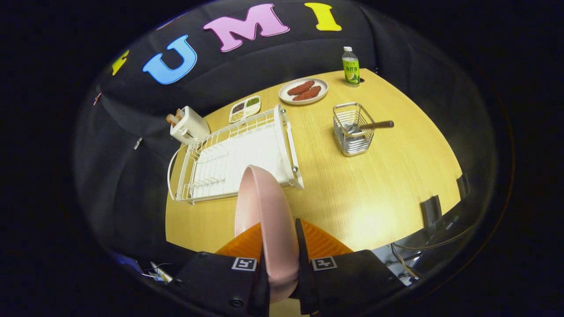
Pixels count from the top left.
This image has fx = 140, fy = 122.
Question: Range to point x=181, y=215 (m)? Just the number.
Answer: 0.394

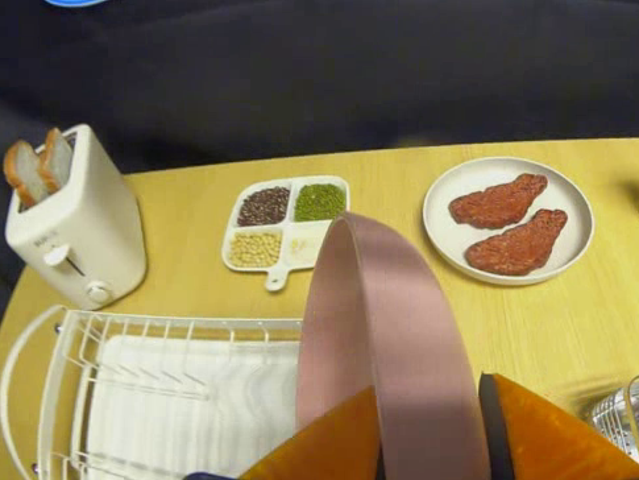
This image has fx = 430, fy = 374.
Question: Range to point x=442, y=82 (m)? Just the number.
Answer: 0.573

